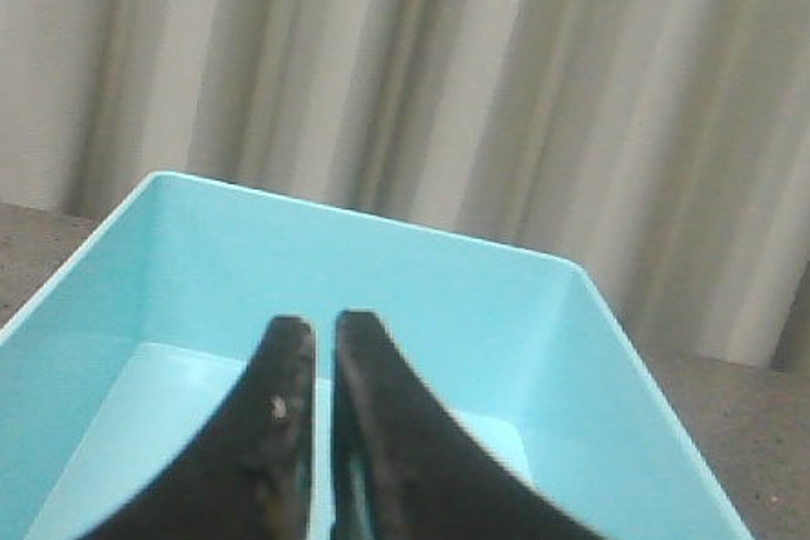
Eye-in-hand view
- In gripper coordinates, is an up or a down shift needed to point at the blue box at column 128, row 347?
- down
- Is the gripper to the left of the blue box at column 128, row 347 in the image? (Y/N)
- N
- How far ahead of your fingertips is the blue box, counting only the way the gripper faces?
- 12.8 inches
